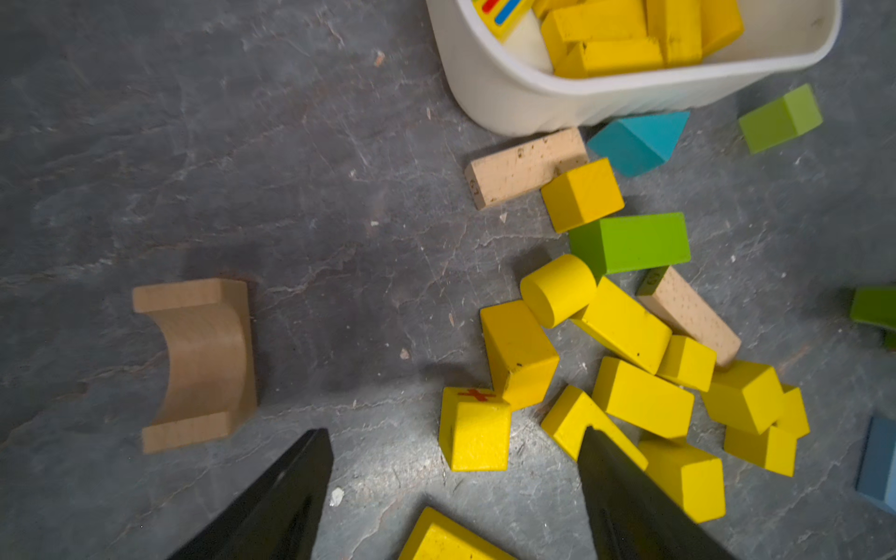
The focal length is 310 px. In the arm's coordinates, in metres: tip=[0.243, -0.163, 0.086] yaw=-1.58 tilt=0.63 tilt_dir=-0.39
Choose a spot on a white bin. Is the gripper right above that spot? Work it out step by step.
White bin: at (509, 97)
Spot straight below the gripper: (415, 388)
Error right in the image: about 0.036 m
Error up in the image: about 0.132 m
Image right, in the arm's axes = (cos(yaw), sin(yaw)) = (cos(-1.58), sin(-1.58)) = (-0.009, -1.000)
Image up, in the arm's axes = (-sin(yaw), cos(yaw)) = (1.000, -0.009)
Move = error right * image right + error up * image up = 0.036 * (-0.009, -1.000) + 0.132 * (1.000, -0.009) = (0.132, -0.037) m
New position = tip + move = (0.243, -0.163) + (0.132, -0.037) = (0.375, -0.200) m
Distance to move = sqrt(0.132^2 + (-0.037)^2) = 0.137 m
Lined up (within 0.02 m)? 0.137 >= 0.02, so no
